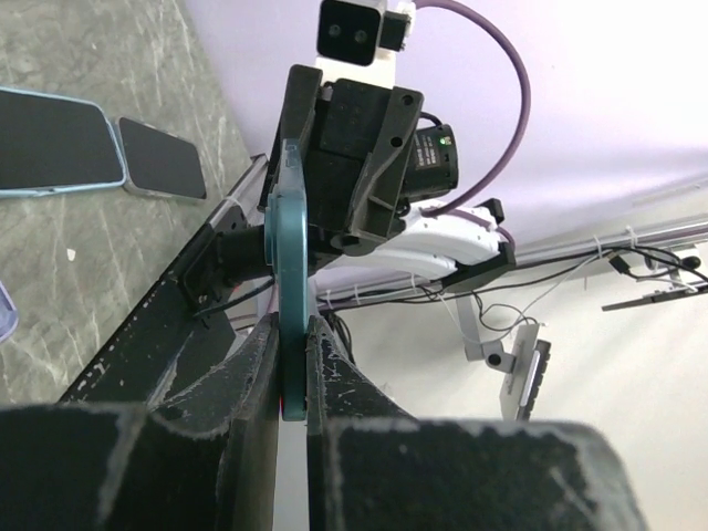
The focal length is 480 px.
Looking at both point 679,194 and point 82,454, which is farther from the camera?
point 679,194

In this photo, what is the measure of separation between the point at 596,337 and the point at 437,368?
0.37m

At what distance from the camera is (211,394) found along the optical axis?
0.268 feet

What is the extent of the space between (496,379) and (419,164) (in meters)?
0.96

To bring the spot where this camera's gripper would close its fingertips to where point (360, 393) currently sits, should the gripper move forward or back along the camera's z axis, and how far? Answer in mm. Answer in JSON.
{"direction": "back", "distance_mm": 63}

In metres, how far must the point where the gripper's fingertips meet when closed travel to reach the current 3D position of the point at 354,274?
0.75

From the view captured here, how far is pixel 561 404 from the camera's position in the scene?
4.035 feet

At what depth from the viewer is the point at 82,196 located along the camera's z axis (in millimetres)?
381

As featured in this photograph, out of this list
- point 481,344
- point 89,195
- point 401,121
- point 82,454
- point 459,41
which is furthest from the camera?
point 481,344

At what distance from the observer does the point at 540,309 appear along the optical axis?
1.08 m

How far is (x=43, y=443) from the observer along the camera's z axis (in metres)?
0.03

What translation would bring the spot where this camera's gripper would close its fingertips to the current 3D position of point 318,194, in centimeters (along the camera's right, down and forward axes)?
(-0.7, -6.7, 17.8)

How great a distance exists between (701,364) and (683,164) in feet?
1.92

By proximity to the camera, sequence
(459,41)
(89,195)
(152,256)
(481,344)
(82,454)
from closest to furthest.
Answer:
1. (82,454)
2. (89,195)
3. (152,256)
4. (459,41)
5. (481,344)

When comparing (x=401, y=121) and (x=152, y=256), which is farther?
(x=152, y=256)

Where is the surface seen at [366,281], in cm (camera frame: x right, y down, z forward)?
(2.2, 3.0, 90.8)

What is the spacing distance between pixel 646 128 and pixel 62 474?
2.985ft

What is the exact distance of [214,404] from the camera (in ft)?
0.25

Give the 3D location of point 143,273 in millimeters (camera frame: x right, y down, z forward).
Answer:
(-199, 8, 436)

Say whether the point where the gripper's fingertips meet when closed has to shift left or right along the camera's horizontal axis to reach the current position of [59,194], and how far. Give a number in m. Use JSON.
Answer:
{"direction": "left", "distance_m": 0.213}

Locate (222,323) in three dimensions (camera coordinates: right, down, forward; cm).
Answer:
(-15.5, 6.8, 55.1)

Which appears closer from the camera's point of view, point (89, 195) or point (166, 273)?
point (89, 195)

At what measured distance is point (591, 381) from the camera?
118.9 centimetres

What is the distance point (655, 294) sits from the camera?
2.394 feet

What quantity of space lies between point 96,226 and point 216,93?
36.6 cm

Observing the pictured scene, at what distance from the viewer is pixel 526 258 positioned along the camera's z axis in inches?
33.06

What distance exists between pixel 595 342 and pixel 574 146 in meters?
0.54
